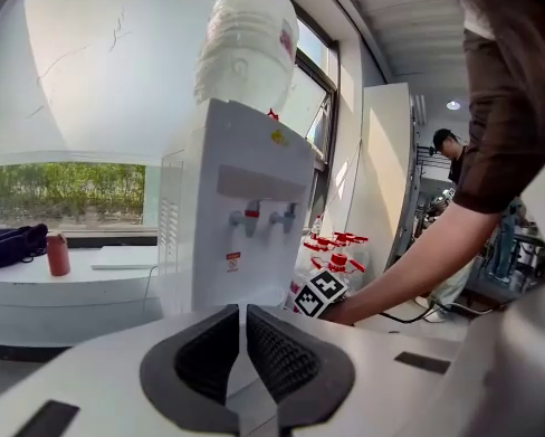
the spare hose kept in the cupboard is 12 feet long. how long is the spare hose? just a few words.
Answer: 12 feet
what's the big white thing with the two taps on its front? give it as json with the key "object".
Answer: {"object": "water dispenser"}
The dispenser at column 235, row 201 — depth? (in mm)
Answer: 289
Is the surface at column 249, row 301 further back in the scene than the surface at column 350, row 108?
Answer: No.
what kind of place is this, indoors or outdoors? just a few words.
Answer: indoors, in a room with windows
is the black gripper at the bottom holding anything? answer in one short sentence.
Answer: no, the gripper isn't holding anything.
